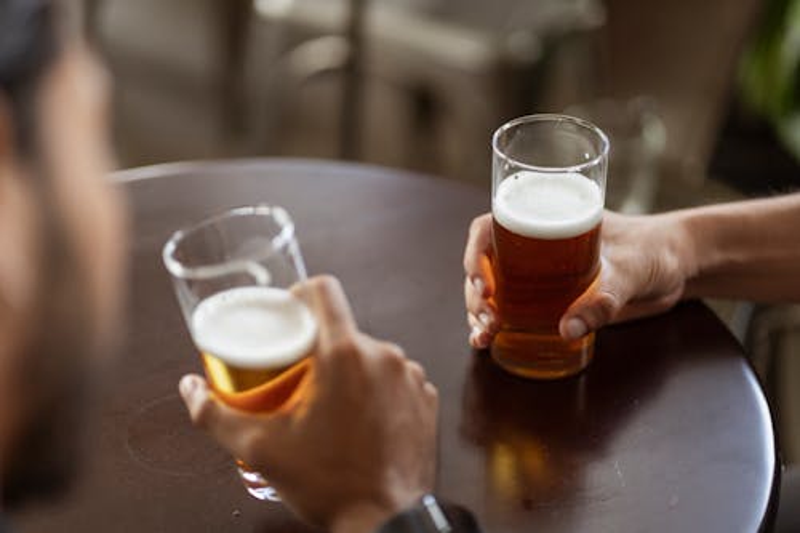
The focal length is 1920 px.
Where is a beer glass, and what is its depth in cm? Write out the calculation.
Position in the image: (244, 311)
Edges: (228, 212), (276, 500)
Size in the image = √((276 - 228)² + (500 - 212)²) = 292 px
True size ≈ 14.5 cm
Distance = focal length · true size / size in the image = 1920 · 14.5 / 292 = 95.3 cm
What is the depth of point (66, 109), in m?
0.718
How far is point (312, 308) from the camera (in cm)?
93.5
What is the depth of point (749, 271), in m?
1.160
